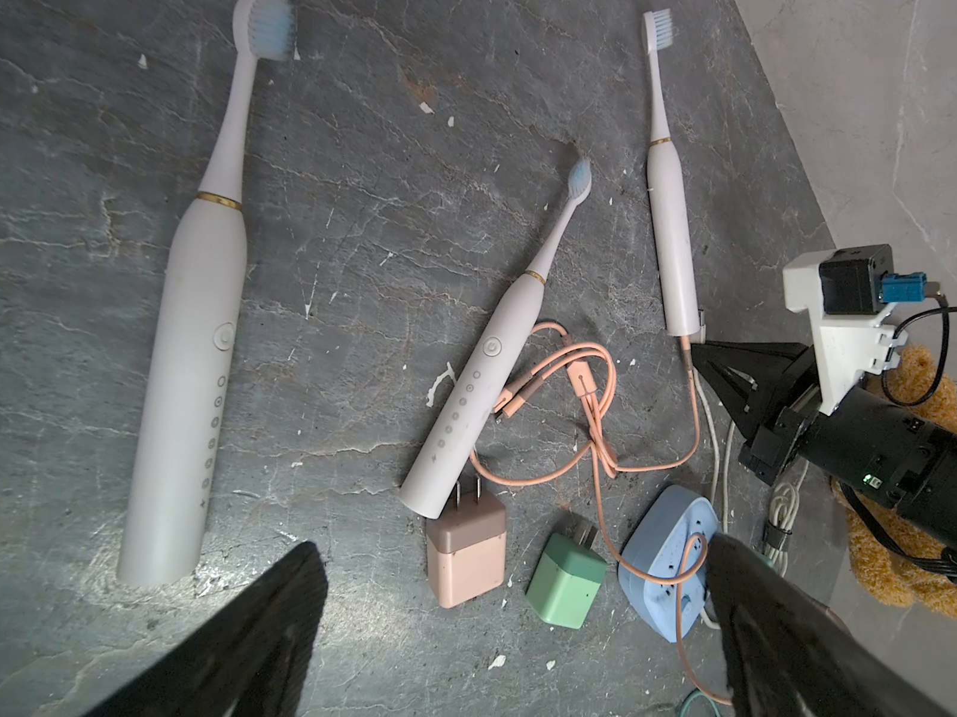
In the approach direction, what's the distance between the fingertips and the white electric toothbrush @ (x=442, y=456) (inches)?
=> 3.9
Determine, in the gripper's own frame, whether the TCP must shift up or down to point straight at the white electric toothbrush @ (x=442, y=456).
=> down
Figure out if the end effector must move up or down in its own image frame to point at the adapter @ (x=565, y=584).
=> down
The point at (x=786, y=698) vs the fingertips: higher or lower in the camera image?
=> lower
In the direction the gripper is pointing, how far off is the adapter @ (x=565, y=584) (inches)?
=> 4.1
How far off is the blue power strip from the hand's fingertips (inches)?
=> 10.8
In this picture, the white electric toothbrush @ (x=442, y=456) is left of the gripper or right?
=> left
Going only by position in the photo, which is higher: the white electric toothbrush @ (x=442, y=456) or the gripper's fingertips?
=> the white electric toothbrush @ (x=442, y=456)
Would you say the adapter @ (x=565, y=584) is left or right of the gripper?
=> right
